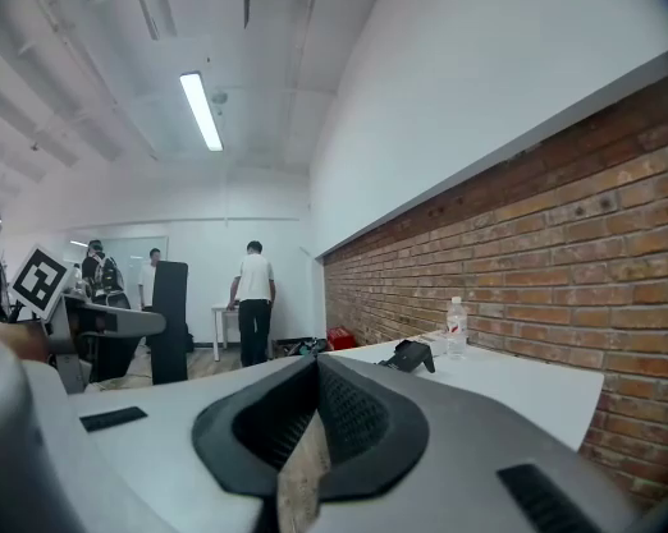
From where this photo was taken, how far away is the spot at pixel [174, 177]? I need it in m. 2.65
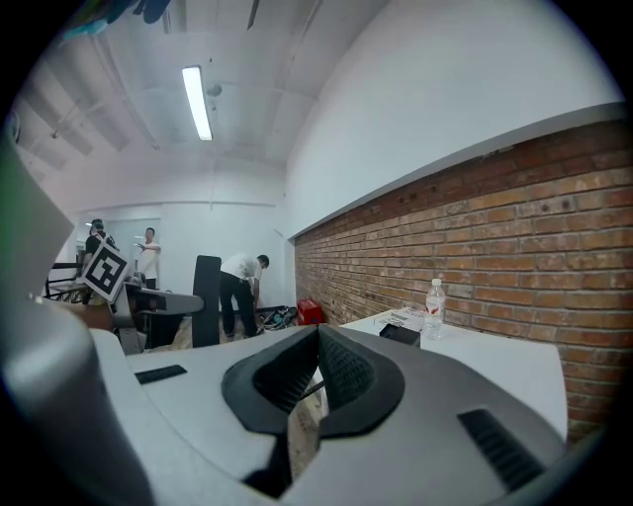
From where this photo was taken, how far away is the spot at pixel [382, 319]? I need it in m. 0.61
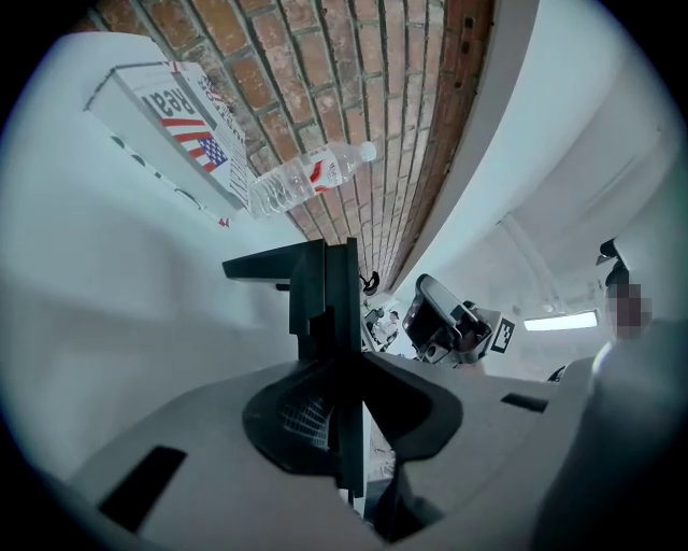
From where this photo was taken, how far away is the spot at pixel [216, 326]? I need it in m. 0.09
